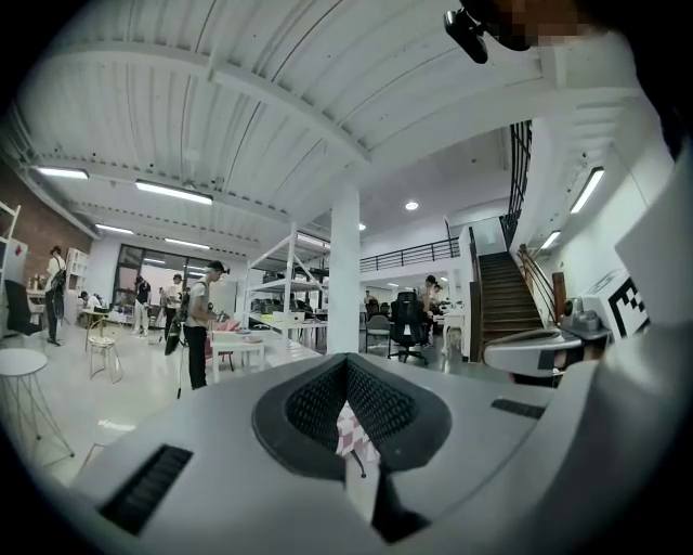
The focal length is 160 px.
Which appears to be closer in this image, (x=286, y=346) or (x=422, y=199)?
(x=286, y=346)

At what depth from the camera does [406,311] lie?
2335mm

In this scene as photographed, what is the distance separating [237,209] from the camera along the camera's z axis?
2.354 metres

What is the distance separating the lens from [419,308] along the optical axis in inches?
90.34

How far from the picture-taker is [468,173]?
4.236m

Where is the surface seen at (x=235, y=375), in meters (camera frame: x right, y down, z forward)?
(-1.686, 1.575, 2.043)

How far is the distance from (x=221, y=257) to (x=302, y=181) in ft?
14.712

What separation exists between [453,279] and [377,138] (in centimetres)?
599.4

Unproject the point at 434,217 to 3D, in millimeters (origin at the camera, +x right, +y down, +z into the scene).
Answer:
(4081, -2586, 6537)

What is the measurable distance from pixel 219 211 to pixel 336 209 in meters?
2.621

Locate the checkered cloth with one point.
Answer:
[347, 430]

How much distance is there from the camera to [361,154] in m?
1.438

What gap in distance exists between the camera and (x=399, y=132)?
1301 mm

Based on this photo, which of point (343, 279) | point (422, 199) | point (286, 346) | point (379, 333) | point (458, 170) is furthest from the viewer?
point (422, 199)

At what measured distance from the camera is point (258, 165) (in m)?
1.727

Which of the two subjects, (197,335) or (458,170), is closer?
(197,335)

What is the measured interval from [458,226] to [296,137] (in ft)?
23.952

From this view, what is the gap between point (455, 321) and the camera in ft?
8.634
